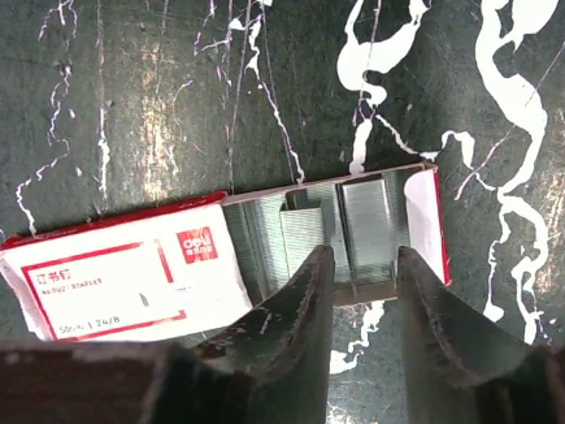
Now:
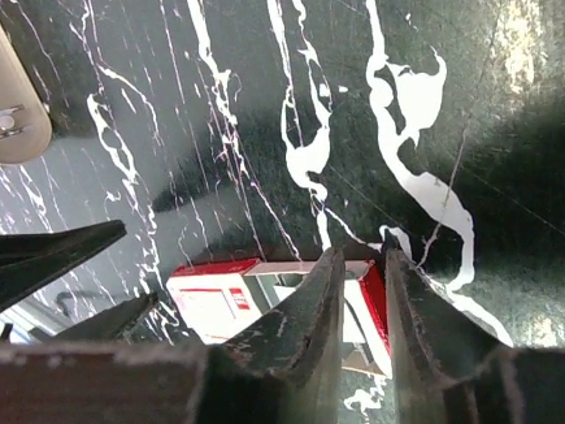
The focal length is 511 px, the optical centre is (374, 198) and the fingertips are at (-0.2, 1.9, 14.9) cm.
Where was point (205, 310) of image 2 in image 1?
[97, 286]
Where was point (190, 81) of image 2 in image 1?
out of view
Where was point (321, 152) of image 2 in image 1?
[397, 50]
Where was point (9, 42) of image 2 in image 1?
out of view
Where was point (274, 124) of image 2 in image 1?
[339, 12]
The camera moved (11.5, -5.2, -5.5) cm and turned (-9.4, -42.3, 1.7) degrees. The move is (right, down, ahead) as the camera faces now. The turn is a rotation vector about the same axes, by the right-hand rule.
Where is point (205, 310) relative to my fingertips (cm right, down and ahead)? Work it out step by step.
Match in image 1: (97, 286)
Lens distortion: small
Corrected for the turn = (97, 286) rotated by (9.4, 42.3, -1.7) degrees = (503, 195)
Parallax in x = 503 - 205 = 298 px
Pixels from centre = 503 - 374 = 129 px
Depth = (focal length * move right - pixels from centre * move ahead) / parallax = (511 * 11.5 - 129 * (-5.5)) / 298 = (5876.5 - (-709.5)) / 298 = 6586 / 298 = 22.1 cm
Right of the camera = (x - centre x) * depth / focal length = (205 - 374) * 22.1 / 511 = -7.3 cm
Down from the camera = (y - centre y) * depth / focal length = (310 - 198) * 22.1 / 511 = 4.8 cm
Offset = (right, down, depth) - fingertips = (-7.3, 4.8, 22.1) - (-0.2, 1.9, 14.9) = (-7.1, 2.9, 7.2) cm
If I closed now, would that point be between the fingertips? no
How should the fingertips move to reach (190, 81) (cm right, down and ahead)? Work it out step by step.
Match in image 1: out of view, so can't triangulate
Estimated depth: about 17.6 cm
Right of the camera = (x - centre x) * depth / focal length = (190 - 374) * 17.6 / 511 = -6.3 cm
Down from the camera = (y - centre y) * depth / focal length = (81 - 198) * 17.6 / 511 = -4.0 cm
Offset = (right, down, depth) - fingertips = (-6.3, -4.0, 17.6) - (-0.2, 1.9, 14.9) = (-6.1, -5.9, 2.7) cm
If I closed now, would that point be between the fingertips? no
